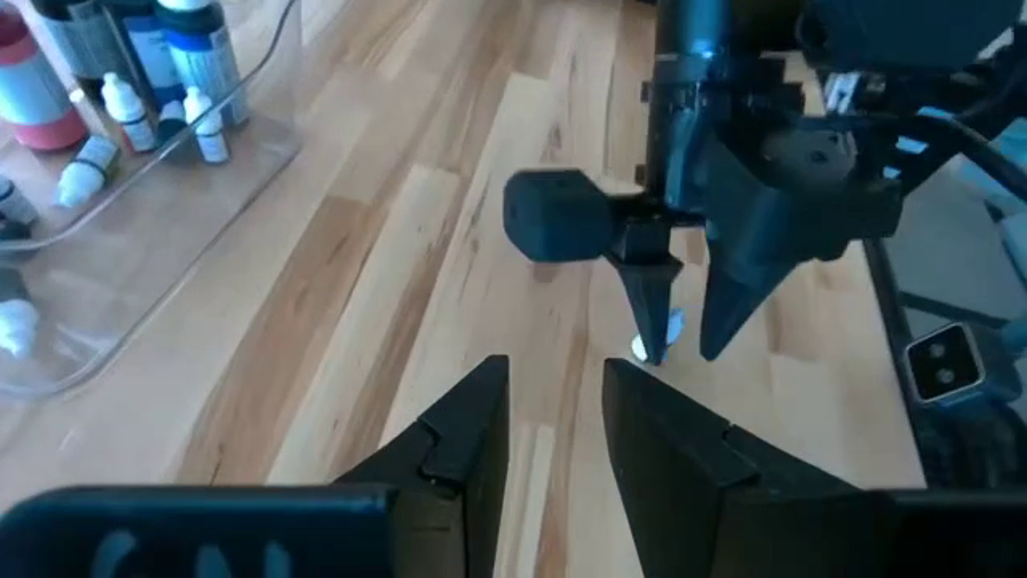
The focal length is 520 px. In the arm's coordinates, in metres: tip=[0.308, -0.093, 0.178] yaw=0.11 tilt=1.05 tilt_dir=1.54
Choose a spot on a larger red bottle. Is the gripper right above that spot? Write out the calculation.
Larger red bottle: pixel (37, 109)
Where the gripper would land: (452, 564)
Offset right in the image ~ -0.262 m
Offset up in the image ~ 0.212 m
Image right, in the arm's axes = (cos(yaw), sin(yaw)) = (cos(0.11), sin(0.11)) = (0.994, 0.110)
Image up, in the arm's axes = (-sin(yaw), cos(yaw)) = (-0.110, 0.994)
Move = offset right * image right + offset up * image up = -0.262 * (0.994, 0.110) + 0.212 * (-0.110, 0.994) = (-0.284, 0.182) m
Goal = tip + move = (0.308, -0.093) + (-0.284, 0.182) = (0.024, 0.089) m
Length of the move = sqrt((-0.284)**2 + 0.182**2) = 0.337 m
Lined up (within 0.02 m)? 0.337 >= 0.02, so no
